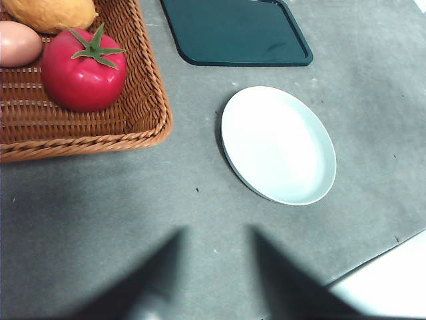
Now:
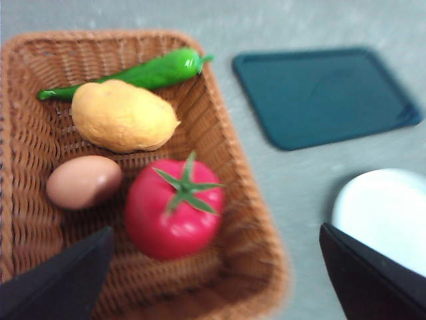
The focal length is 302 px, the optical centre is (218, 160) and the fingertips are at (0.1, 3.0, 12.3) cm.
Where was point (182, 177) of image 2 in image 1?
[92, 40]
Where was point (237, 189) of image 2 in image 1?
[142, 67]
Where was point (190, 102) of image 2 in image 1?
[112, 3]
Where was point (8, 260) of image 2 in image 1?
out of view
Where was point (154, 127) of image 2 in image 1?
[74, 7]
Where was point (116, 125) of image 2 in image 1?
[39, 0]
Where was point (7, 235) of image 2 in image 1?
out of view
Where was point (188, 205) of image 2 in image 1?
[95, 60]
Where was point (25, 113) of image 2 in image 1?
out of view
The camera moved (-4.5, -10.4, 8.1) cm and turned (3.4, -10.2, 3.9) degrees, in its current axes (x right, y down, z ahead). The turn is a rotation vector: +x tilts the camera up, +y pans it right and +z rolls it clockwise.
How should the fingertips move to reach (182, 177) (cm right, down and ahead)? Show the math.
Same point in image 1: (92, 40)
Lens distortion: small
Without the rotation = (92, 40) rotated by (-3.4, 10.2, -3.9) degrees = (147, 73)
Parallax in y = 73 - 177 = -104 px
Pixels from centre = 73 - 160 = -87 px
Depth = (focal length * move down - pixels from centre * move ahead) / parallax = (302 * (-10.4) - (-87) * 8.1) / (-104) = (-3140.8 - (-704.7)) / (-104) = -2436.1 / (-104) = 23.4 cm
Right of the camera = (x - centre x) * depth / focal length = (182 - 218) * 23.4 / 302 = -2.8 cm
Down from the camera = (y - centre y) * depth / focal length = (177 - 160) * 23.4 / 302 = 1.3 cm
From the fingertips = (right, down, depth) - fingertips = (-2.8, 1.3, 23.4) - (0.1, 3.0, 12.3) = (-2.9, -1.7, 11.1) cm
Between the fingers? no
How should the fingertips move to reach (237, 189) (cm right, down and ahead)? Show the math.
Same point in image 1: (142, 67)
Lens distortion: small
Without the rotation = (142, 67) rotated by (-3.4, 10.2, -3.9) degrees = (193, 92)
Parallax in y = 92 - 189 = -97 px
Pixels from centre = 92 - 160 = -68 px
Depth = (focal length * move down - pixels from centre * move ahead) / parallax = (302 * (-10.4) - (-68) * 8.1) / (-97) = (-3140.8 - (-550.8)) / (-97) = -2590 / (-97) = 26.7 cm
Right of the camera = (x - centre x) * depth / focal length = (237 - 218) * 26.7 / 302 = 1.7 cm
Down from the camera = (y - centre y) * depth / focal length = (189 - 160) * 26.7 / 302 = 2.6 cm
From the fingertips = (right, down, depth) - fingertips = (1.7, 2.6, 26.7) - (0.1, 3.0, 12.3) = (1.6, -0.4, 14.4) cm
Between the fingers? no
